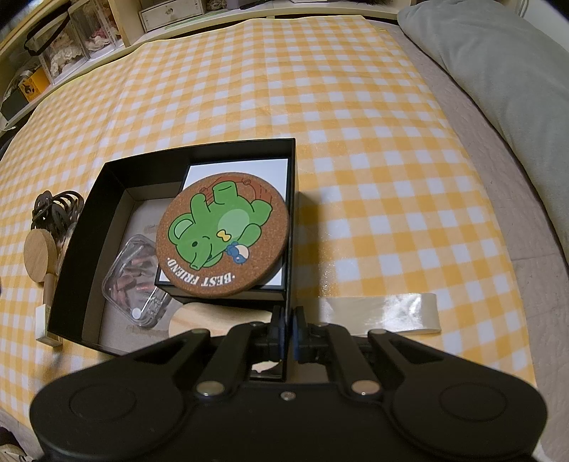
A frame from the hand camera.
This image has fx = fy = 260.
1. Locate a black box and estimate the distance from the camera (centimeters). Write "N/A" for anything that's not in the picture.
column 107, row 199, 22 cm
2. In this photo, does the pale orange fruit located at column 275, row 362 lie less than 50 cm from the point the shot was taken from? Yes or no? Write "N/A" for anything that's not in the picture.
N/A
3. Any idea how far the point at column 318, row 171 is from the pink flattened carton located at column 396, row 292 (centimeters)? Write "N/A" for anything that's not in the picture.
N/A
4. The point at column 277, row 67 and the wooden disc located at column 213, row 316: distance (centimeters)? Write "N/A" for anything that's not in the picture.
36 cm
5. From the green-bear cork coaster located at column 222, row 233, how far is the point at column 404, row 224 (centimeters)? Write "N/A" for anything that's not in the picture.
16 cm
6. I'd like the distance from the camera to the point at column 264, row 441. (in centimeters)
4 cm
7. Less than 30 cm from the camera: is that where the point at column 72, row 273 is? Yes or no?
Yes
